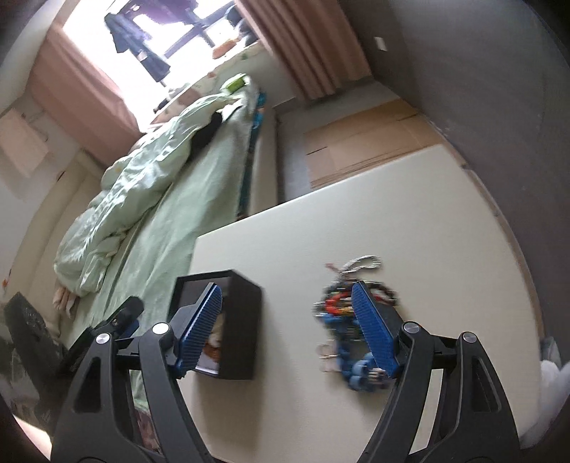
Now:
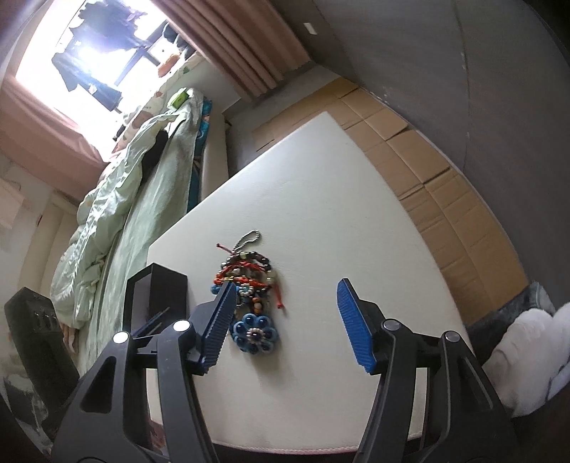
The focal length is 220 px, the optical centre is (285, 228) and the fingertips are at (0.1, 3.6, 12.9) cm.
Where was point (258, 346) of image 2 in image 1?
[377, 385]
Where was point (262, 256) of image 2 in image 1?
[388, 288]
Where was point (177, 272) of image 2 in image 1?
[254, 284]
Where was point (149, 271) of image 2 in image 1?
[217, 276]
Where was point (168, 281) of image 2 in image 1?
[245, 294]
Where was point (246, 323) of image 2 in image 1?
[370, 362]
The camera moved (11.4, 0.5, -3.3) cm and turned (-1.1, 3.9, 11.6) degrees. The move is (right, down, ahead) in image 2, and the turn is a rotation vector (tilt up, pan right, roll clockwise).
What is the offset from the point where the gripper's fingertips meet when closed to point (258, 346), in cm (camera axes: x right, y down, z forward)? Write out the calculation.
Match in image 1: (377, 385)
Lens distortion: too large to triangulate
Depth by eye ≈ 17.4 cm
Right of the camera ≈ -2.4 cm
Down from the camera ≈ 10.5 cm
Offset = (right, down, depth) - fingertips = (-2.4, 10.5, 17.4) - (0.1, 3.6, 12.9) = (-2.5, 6.9, 4.5) cm
Would the fingertips close on that exact spot? no
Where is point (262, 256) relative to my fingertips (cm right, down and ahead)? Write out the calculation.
Match in image 1: (388, 288)
Lens distortion: too large to triangulate
Depth by eye ≈ 21.8 cm
Right of the camera = (x - centre x) · depth / focal length = (262 - 285) · 21.8 / 220 = -2.3 cm
Down from the camera = (y - centre y) · depth / focal length = (256 - 228) · 21.8 / 220 = 2.8 cm
Offset = (right, down, depth) - fingertips = (-2.3, 2.8, 21.8) - (0.1, 3.6, 12.9) = (-2.4, -0.8, 8.9) cm
Would the fingertips close on that exact spot? no
